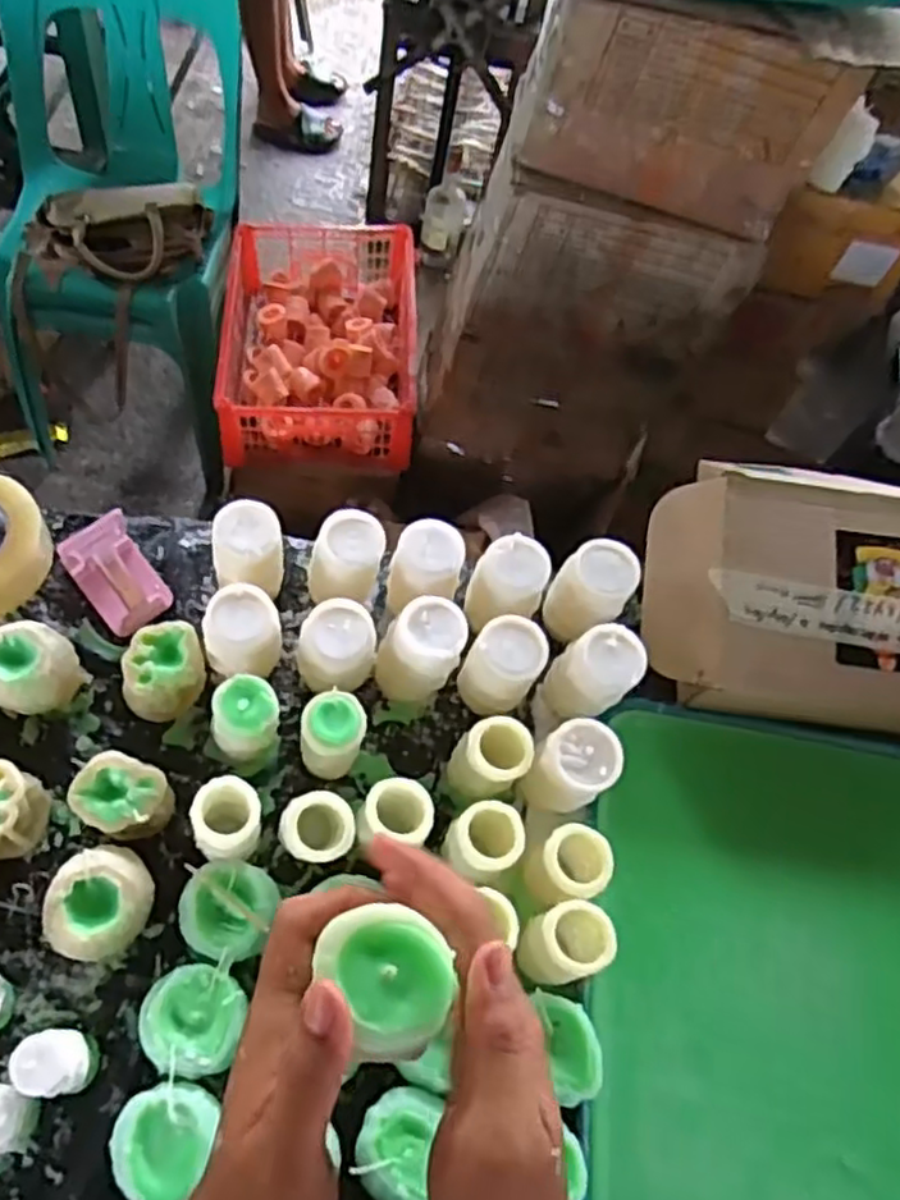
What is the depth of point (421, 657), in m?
0.72
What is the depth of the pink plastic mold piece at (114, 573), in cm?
78.1
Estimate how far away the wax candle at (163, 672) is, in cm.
74.8
